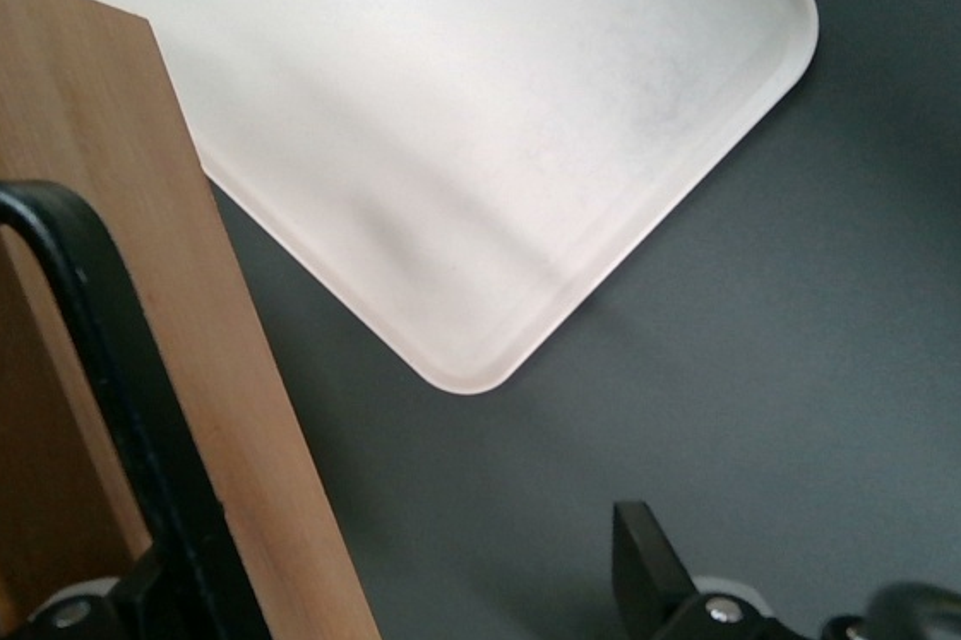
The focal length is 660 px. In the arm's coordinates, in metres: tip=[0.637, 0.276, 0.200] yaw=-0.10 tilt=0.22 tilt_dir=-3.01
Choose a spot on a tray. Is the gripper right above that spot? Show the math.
Tray: at (459, 86)
Going straight down, the gripper lands at: (523, 316)
Offset right in the picture ≈ -0.033 m
Offset up in the picture ≈ 0.122 m
Picture right, in the arm's axes = (cos(yaw), sin(yaw)) = (cos(-0.10), sin(-0.10)) = (0.995, -0.100)
Picture up, in the arm's axes = (-sin(yaw), cos(yaw)) = (0.100, 0.995)
Move = offset right · picture right + offset up · picture up = -0.033 · (0.995, -0.100) + 0.122 · (0.100, 0.995) = (-0.021, 0.125) m
Goal = tip + move = (0.637, 0.276) + (-0.021, 0.125) = (0.616, 0.401) m
Length of the move = √((-0.021)² + 0.125²) = 0.127 m
Lined up (within 0.02 m)? 0.127 ≥ 0.02, so no
